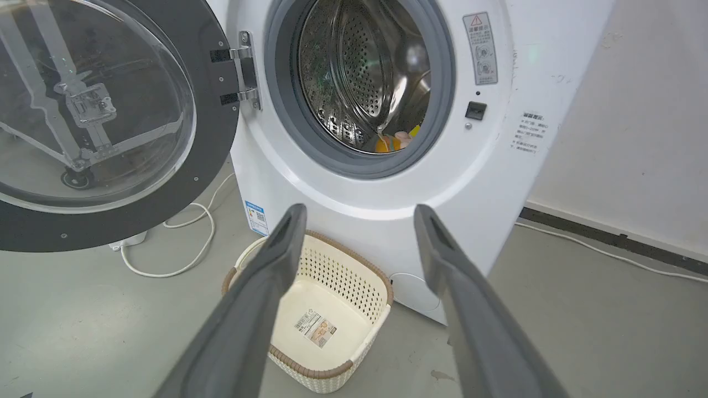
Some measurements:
Depth-wise, point (353,200) or point (198,271): which comes first?
point (353,200)
Depth-wise, point (645,20) or point (87,45): which comes first?
point (87,45)
Depth-wise, point (395,246) or point (638,294): which comes first?
point (395,246)
